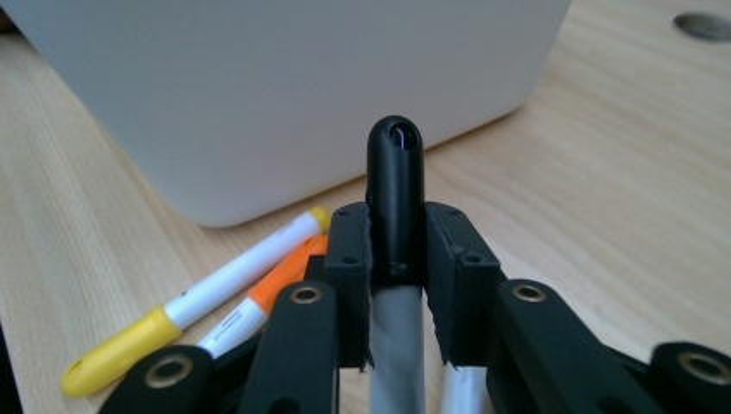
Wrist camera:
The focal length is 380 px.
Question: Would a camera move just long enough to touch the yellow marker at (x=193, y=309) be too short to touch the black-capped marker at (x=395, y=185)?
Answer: no

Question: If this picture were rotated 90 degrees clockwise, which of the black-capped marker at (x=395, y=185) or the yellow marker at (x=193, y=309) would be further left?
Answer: the yellow marker

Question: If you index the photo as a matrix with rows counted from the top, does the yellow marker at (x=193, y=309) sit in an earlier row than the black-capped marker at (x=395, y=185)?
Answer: no

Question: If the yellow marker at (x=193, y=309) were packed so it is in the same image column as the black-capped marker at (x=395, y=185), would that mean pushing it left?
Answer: no

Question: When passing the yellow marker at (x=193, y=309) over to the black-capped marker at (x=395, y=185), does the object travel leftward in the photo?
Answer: no

